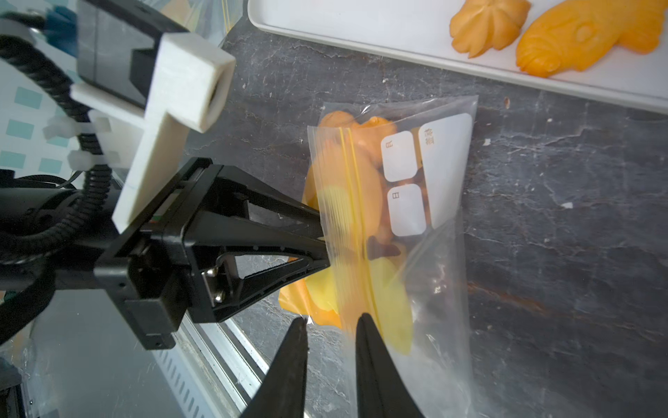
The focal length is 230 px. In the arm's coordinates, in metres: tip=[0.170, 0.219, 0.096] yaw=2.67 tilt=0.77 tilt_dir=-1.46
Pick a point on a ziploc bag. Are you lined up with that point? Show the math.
Ziploc bag: at (388, 170)
Where the gripper would land if lowered straight down: (374, 303)
Error right in the image ≈ 0.008 m
Error up in the image ≈ 0.083 m
Image right, in the arm's axes = (cos(yaw), sin(yaw)) = (cos(2.67), sin(2.67)) = (-0.891, 0.454)
Image up, in the arm's axes = (-sin(yaw), cos(yaw)) = (-0.454, -0.891)
Move = error right · image right + error up · image up = 0.008 · (-0.891, 0.454) + 0.083 · (-0.454, -0.891) = (-0.045, -0.070) m
Goal = tip + move = (0.170, 0.219) + (-0.045, -0.070) = (0.125, 0.149) m
Length of the move = √((-0.045)² + (-0.070)²) = 0.083 m
Lined up (within 0.02 m)? 0.083 ≥ 0.02, so no
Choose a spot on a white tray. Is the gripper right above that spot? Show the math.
White tray: at (402, 29)
Where the gripper would land if lowered straight down: (374, 303)
Error right in the image ≈ 0.020 m
Error up in the image ≈ 0.191 m
Image right, in the arm's axes = (cos(yaw), sin(yaw)) = (cos(2.67), sin(2.67)) = (-0.891, 0.454)
Image up, in the arm's axes = (-sin(yaw), cos(yaw)) = (-0.454, -0.891)
Move = error right · image right + error up · image up = 0.020 · (-0.891, 0.454) + 0.191 · (-0.454, -0.891) = (-0.105, -0.161) m
Goal = tip + move = (0.170, 0.219) + (-0.105, -0.161) = (0.065, 0.058) m
Length of the move = √((-0.105)² + (-0.161)²) = 0.192 m
Lined up (within 0.02 m)? 0.192 ≥ 0.02, so no
